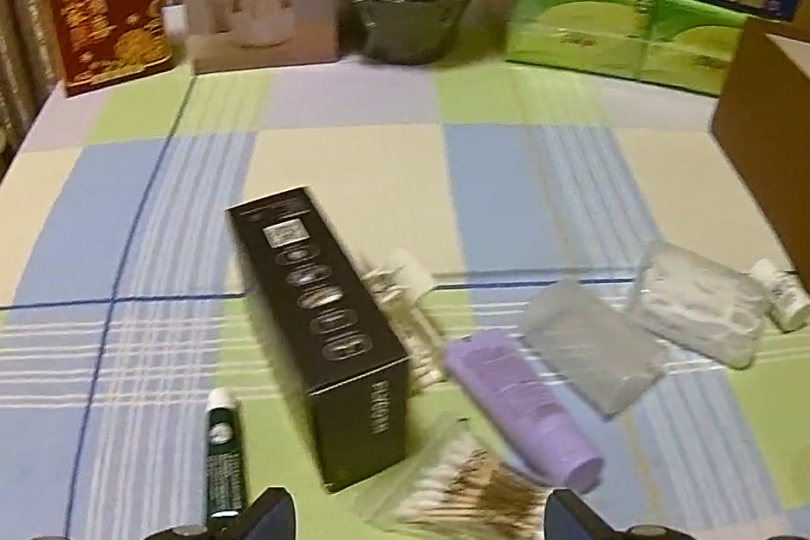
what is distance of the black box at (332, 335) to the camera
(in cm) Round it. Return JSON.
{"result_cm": 26}
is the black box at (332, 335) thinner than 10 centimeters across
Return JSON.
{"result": true}
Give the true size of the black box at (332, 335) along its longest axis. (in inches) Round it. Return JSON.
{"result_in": 6}
